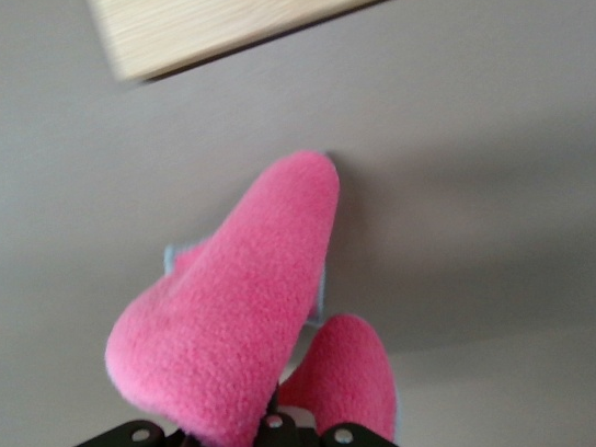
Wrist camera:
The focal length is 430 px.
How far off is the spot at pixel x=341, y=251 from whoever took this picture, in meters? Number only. 0.263
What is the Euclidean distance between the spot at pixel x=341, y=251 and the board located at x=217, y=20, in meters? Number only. 0.150
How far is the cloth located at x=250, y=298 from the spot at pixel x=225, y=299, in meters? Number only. 0.008
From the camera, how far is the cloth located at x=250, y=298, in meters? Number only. 0.132
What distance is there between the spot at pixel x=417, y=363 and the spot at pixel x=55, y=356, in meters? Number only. 0.269
